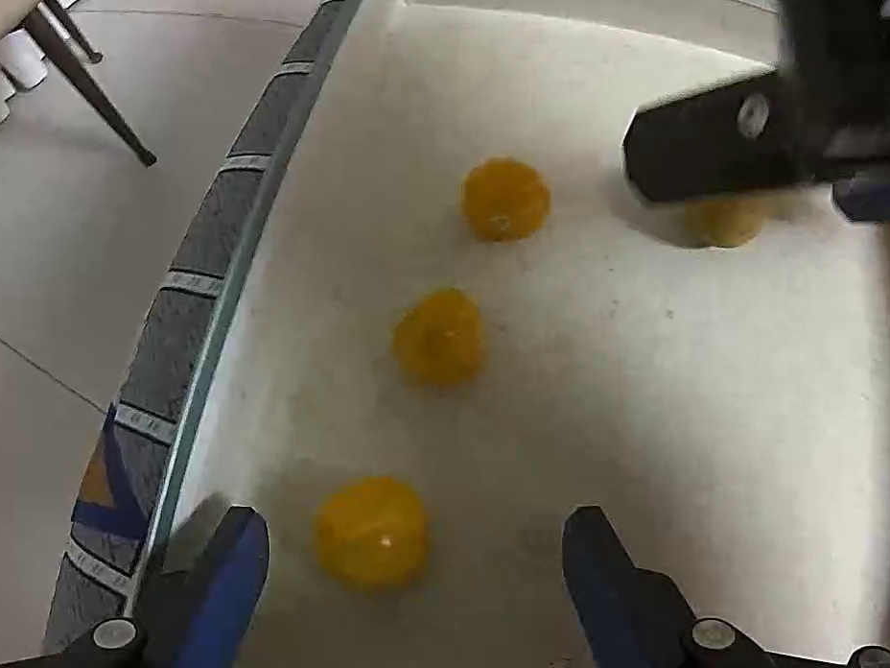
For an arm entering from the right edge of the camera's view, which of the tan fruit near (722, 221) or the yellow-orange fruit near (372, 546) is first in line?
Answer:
the tan fruit
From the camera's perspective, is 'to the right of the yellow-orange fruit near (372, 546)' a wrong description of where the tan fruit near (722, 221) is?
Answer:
no
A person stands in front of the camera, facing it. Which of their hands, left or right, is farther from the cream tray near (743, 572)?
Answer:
right
